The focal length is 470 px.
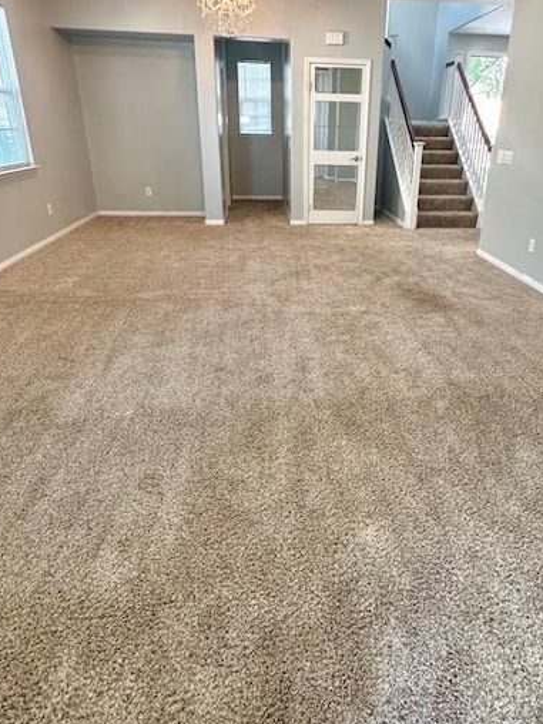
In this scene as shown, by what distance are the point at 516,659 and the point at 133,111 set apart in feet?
23.2

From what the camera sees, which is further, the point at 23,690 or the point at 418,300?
the point at 418,300

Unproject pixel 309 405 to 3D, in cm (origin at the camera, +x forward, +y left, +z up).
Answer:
(236, -21, -20)

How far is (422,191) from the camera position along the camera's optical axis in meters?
6.52

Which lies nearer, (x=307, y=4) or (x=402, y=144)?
(x=307, y=4)

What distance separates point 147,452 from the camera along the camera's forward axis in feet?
6.85

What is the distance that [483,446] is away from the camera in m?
2.01

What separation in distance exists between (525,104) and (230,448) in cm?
390

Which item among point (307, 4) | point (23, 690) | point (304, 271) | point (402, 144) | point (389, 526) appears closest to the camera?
point (23, 690)

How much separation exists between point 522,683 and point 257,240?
4.95 meters

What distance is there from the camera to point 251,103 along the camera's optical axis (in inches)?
287

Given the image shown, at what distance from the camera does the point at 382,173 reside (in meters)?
7.10

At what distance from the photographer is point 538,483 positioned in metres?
1.80

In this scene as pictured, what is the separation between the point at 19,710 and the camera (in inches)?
49.0

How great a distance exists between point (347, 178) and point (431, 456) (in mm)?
5168

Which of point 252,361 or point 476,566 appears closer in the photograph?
point 476,566

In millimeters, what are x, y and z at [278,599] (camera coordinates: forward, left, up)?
(1451, -33, -686)

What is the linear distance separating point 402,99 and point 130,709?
7072 millimetres

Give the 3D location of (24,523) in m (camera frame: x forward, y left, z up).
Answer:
(1.78, 0.83, -0.54)

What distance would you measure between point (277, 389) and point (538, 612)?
148 cm

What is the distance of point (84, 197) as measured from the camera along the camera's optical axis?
6.46 metres

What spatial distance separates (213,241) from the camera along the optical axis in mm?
5421

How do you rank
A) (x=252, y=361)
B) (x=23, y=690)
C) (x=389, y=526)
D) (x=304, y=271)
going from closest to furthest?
(x=23, y=690)
(x=389, y=526)
(x=252, y=361)
(x=304, y=271)
